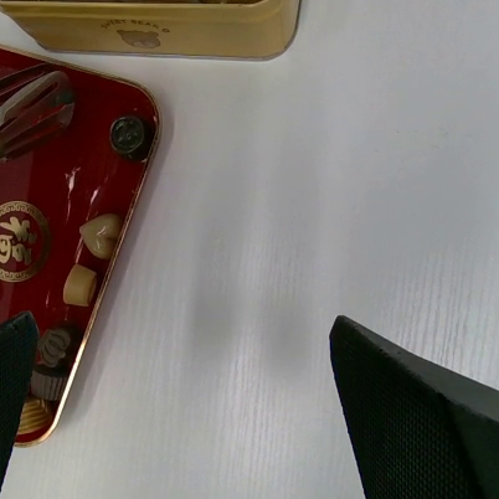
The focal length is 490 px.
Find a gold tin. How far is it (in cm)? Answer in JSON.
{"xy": [231, 27], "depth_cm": 26.2}
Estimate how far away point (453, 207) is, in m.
0.264
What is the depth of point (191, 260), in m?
0.301
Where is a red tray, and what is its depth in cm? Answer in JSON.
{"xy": [73, 179], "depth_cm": 32.2}
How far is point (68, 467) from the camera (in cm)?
31.6
